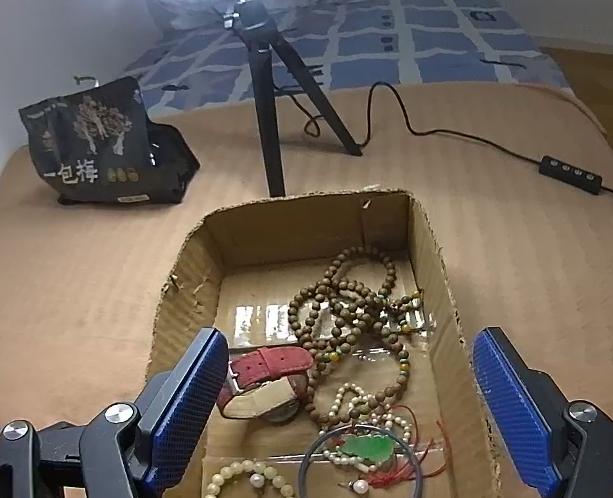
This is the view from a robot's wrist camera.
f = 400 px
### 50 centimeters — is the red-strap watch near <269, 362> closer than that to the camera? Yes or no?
Yes.

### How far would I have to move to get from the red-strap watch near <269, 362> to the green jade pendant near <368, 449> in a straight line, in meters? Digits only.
0.077

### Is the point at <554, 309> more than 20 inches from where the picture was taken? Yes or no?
No.

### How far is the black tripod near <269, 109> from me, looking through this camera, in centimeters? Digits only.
34.1

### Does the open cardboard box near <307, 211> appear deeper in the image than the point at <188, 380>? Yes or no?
Yes.

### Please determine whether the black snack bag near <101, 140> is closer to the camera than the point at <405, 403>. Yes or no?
No.

